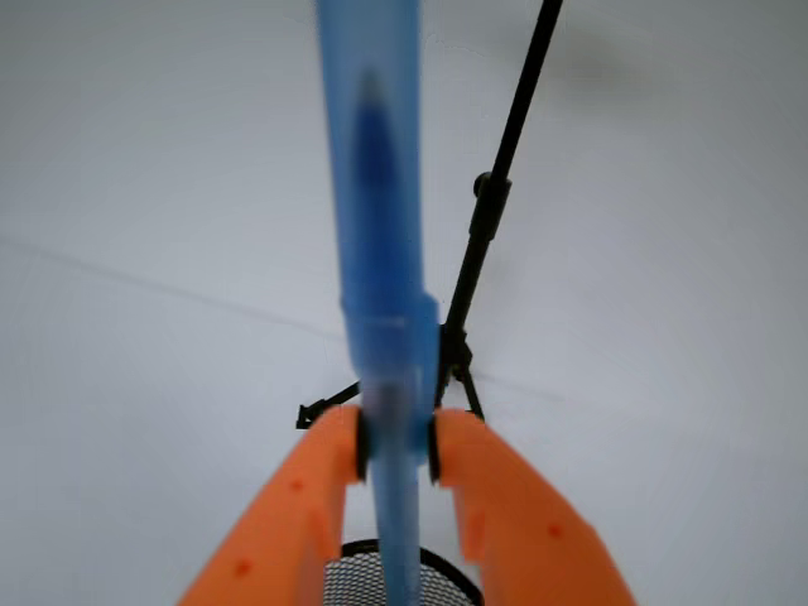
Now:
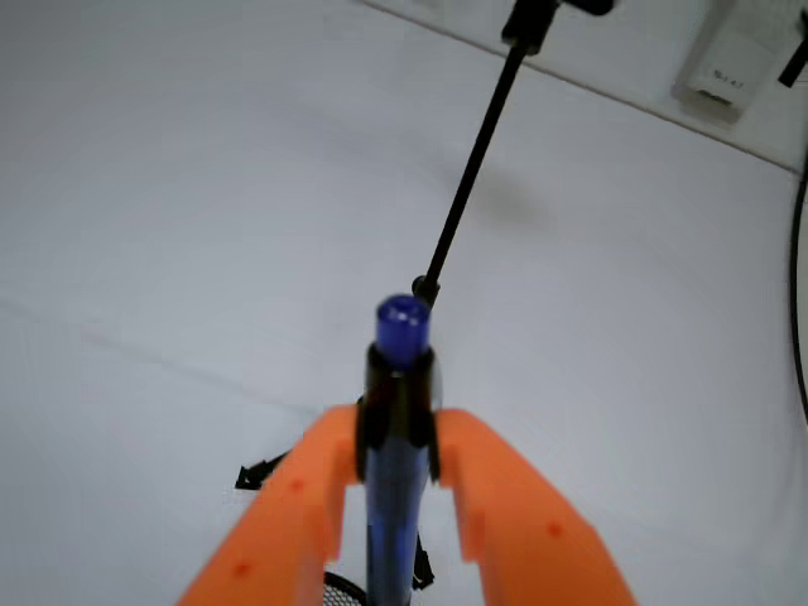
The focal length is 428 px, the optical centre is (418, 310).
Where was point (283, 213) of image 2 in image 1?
[314, 114]
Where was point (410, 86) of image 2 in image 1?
out of view
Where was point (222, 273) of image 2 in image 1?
[255, 194]
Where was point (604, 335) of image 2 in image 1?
[723, 234]
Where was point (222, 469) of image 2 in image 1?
[281, 408]
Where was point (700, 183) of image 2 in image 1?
out of view
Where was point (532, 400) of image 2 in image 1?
[625, 320]
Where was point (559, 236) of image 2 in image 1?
[667, 106]
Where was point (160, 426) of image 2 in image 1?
[213, 366]
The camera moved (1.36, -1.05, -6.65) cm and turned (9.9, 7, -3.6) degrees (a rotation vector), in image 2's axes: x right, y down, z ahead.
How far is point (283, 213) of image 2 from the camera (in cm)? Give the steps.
Match in image 1: (314, 114)
Lens distortion: small
Corrected for the turn = (314, 114) rotated by (-9.9, -7, 3.6) degrees = (275, 185)
Parallax in y = 185 - 213 = -28 px
Pixels from centre = 185 - 310 = -125 px
Depth = (focal length · move down - pixels from centre · move ahead) / parallax = (428 · (-1.05) - (-125) · (-6.65)) / (-28) = (-449.4 - 831.25) / (-28) = -1280.65 / (-28) = 45.7 cm
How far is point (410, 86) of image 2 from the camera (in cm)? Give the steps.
Match in image 1: out of view, so can't triangulate
Estimated depth ≈ 47.3 cm
